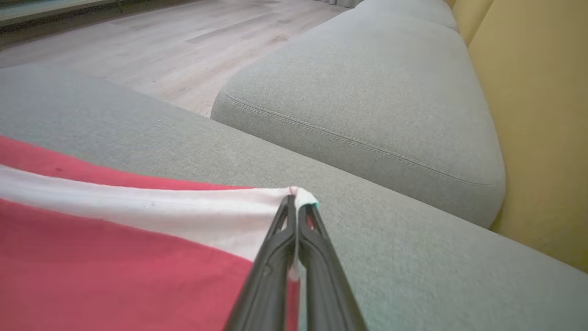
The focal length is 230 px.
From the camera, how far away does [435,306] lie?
0.162 meters

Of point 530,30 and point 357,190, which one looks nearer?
point 357,190

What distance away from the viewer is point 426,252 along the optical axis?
0.195m

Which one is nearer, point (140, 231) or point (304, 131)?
point (140, 231)

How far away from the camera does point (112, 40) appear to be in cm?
142.6

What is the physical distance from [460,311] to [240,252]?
0.165 meters

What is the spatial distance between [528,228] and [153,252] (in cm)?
48.0

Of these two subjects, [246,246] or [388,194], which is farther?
[388,194]

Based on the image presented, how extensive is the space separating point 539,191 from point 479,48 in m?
0.813

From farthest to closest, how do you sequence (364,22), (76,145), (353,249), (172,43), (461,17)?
(172,43) > (461,17) > (364,22) > (76,145) > (353,249)

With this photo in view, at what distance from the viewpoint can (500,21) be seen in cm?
73.8

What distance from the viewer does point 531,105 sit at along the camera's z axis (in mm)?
414

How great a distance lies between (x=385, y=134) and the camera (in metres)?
0.368

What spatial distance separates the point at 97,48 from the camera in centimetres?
132.6

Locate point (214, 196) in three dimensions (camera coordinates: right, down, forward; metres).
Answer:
(-0.057, 0.009, 0.161)

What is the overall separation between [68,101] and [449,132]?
580 millimetres

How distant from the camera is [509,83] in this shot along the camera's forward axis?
0.526 metres

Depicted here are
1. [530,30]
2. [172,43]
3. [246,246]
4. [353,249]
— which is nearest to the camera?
[246,246]

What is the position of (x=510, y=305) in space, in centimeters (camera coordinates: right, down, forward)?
(17.1, 9.7, 17.1)

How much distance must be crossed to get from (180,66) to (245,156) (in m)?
1.313

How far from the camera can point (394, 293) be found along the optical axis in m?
0.164

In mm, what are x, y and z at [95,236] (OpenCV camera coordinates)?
(-131, 35, 146)

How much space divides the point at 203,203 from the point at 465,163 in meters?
0.387
